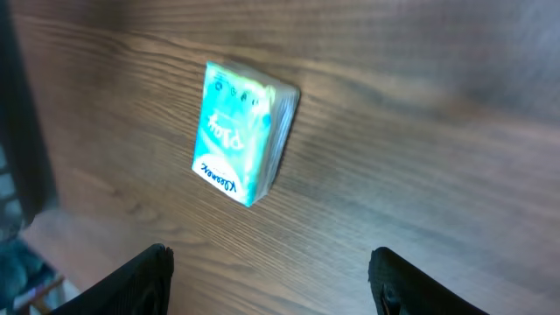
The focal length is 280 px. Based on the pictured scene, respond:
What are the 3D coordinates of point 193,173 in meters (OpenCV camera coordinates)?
(-0.068, 0.014, 0.232)

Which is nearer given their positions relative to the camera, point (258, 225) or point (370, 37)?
point (370, 37)

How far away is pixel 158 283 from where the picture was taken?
84mm

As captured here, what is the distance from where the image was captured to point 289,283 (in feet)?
0.694

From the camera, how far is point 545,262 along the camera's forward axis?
0.126 meters

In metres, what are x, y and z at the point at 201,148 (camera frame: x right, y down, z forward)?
(-0.047, -0.005, 0.177)

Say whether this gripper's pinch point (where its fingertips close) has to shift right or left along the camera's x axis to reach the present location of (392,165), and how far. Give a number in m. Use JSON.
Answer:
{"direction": "right", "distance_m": 0.060}

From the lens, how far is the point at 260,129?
151mm

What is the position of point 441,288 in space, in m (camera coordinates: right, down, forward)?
(0.038, 0.030, 0.065)

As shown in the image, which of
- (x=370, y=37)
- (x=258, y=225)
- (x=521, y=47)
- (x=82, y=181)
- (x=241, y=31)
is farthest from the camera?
(x=82, y=181)

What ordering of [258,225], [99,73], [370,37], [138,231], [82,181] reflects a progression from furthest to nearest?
[82,181] > [138,231] > [99,73] > [258,225] > [370,37]

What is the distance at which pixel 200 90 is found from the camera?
0.666 feet

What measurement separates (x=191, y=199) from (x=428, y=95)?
0.633 feet

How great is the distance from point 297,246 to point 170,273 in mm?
117

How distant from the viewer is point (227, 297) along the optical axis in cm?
25.7

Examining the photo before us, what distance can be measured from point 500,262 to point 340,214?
0.261 feet

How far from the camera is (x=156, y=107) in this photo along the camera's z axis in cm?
23.3

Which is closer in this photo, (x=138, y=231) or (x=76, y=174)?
(x=138, y=231)

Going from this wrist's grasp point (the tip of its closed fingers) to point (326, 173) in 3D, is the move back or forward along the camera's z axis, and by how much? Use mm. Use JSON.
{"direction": "forward", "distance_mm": 75}

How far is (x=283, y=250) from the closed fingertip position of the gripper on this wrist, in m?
0.115

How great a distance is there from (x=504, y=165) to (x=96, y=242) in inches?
17.16

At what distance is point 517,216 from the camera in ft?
0.415

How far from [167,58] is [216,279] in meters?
0.193

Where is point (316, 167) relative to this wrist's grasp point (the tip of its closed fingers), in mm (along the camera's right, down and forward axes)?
(24, -28, 77)

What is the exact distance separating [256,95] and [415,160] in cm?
8.7

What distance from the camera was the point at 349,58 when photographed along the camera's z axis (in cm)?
14.5

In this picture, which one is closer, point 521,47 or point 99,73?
point 521,47
